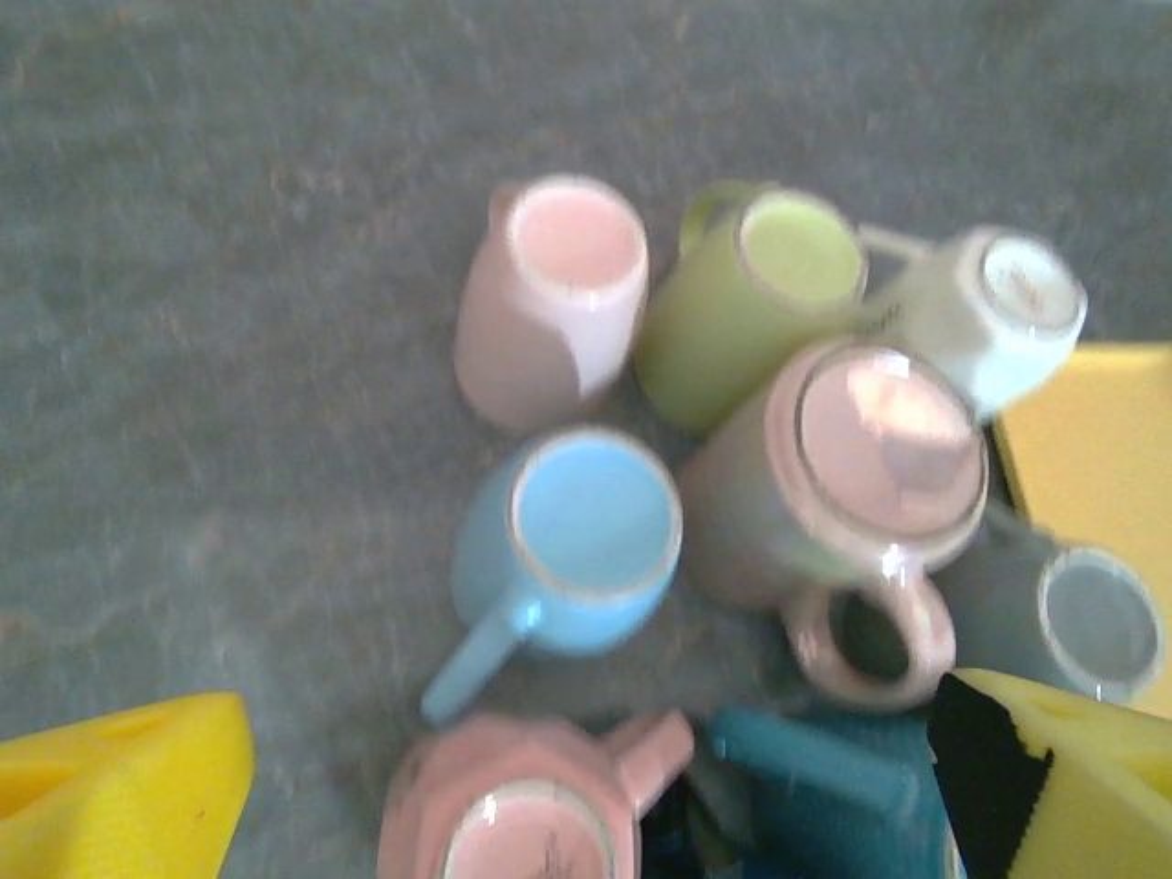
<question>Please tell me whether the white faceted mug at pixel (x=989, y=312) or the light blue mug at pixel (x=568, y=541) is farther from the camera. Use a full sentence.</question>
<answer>Of the white faceted mug at pixel (x=989, y=312) and the light blue mug at pixel (x=568, y=541), the one with the larger depth is the white faceted mug.</answer>
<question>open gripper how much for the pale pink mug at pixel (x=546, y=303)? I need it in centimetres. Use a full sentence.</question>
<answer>The estimated width of the pale pink mug at pixel (x=546, y=303) is 6.9 centimetres.</answer>
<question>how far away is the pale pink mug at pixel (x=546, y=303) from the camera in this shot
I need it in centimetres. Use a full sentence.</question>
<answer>The pale pink mug at pixel (x=546, y=303) lies at roughly 25.8 centimetres from the camera.</answer>
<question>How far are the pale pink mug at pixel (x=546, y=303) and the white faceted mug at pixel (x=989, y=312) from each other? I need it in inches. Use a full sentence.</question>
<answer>The distance separating the pale pink mug at pixel (x=546, y=303) and the white faceted mug at pixel (x=989, y=312) is roughly 6.9 inches.</answer>
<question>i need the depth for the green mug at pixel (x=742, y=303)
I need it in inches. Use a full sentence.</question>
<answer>The green mug at pixel (x=742, y=303) sits 11.1 inches from the camera.</answer>
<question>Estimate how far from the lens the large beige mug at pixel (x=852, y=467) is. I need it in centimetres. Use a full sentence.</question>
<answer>Along the camera's viewing axis, the large beige mug at pixel (x=852, y=467) is 23.8 centimetres out.</answer>
